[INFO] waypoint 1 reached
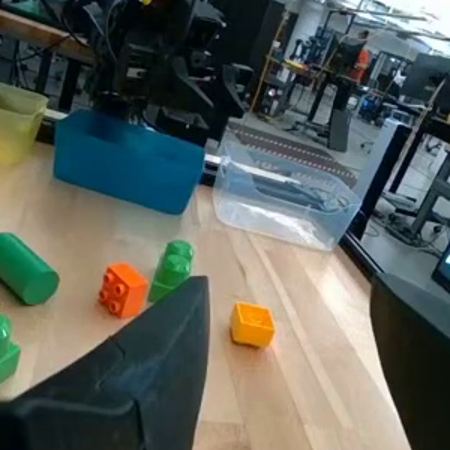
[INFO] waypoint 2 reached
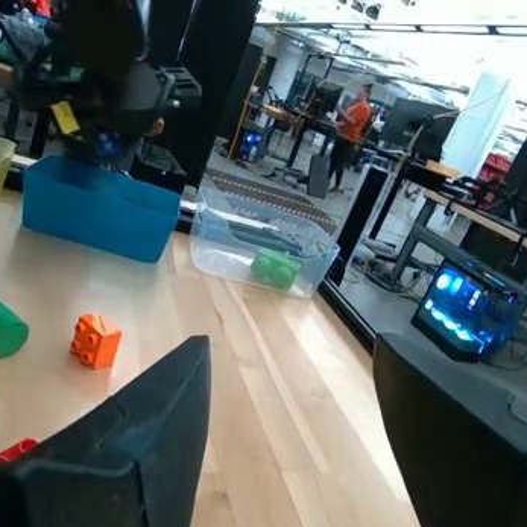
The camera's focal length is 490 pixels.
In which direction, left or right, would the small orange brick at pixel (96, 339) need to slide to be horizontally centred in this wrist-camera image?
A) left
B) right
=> B
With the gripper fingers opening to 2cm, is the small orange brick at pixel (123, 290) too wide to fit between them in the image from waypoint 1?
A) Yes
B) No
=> A
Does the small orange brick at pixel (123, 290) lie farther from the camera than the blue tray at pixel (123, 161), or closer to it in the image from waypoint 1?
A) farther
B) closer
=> B
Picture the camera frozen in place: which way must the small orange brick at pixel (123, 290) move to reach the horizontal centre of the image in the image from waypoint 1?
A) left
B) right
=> B
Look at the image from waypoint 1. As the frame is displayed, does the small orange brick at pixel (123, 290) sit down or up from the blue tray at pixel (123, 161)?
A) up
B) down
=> B
